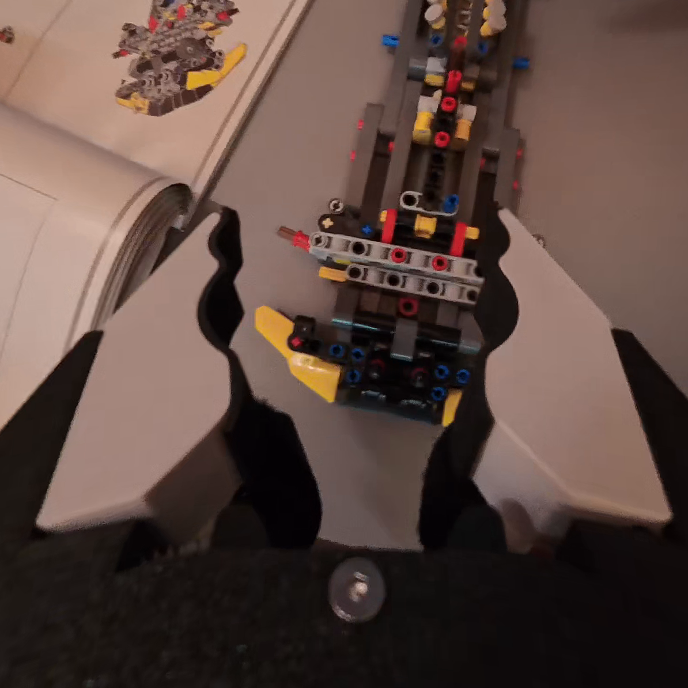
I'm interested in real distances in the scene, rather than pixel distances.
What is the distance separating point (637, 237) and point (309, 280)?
0.486ft

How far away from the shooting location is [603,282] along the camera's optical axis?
0.196m

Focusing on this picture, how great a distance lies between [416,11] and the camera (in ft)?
0.655

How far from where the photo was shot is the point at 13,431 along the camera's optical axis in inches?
3.00

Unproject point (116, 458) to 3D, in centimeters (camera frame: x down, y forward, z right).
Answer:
(1.5, 7.2, -3.2)

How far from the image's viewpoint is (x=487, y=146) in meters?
0.194

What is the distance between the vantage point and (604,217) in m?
0.198

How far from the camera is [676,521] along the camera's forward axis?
63 millimetres

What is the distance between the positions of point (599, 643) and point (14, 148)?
9.09 inches

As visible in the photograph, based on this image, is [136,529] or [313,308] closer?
[136,529]

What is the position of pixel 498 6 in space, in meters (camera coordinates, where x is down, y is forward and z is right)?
(-0.141, 0.168, 0.064)

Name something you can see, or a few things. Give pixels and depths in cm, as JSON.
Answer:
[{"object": "grey table", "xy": [680, 162], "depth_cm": 19.6}, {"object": "open instruction booklet", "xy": [170, 0], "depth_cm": 21.5}, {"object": "long lego chassis", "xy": [434, 168], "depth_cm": 17.1}]

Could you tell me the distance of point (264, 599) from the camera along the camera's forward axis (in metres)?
0.055

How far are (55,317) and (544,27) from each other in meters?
0.258

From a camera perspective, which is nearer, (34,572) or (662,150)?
(34,572)

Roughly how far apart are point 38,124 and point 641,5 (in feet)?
0.955

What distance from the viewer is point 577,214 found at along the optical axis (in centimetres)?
19.9
